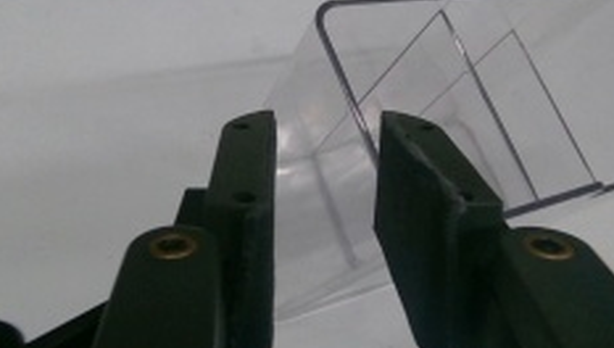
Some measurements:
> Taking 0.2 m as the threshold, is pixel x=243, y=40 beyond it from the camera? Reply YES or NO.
YES
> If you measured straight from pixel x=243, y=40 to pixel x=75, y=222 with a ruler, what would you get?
0.106 m
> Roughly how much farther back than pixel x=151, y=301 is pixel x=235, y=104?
0.168 m
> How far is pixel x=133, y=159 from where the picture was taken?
0.207 m
